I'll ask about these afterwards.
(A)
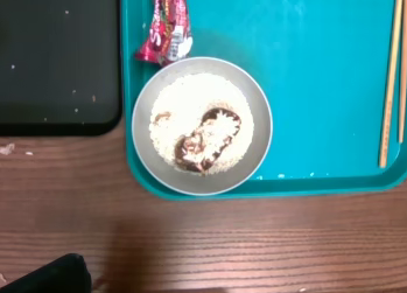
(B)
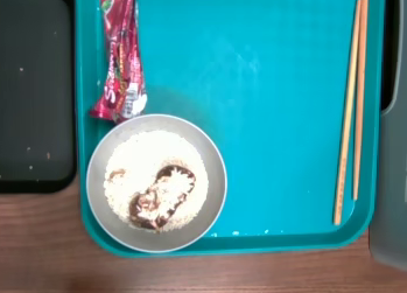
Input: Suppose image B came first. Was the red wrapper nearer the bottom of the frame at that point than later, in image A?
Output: Yes
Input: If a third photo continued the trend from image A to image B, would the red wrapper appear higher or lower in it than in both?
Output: Lower
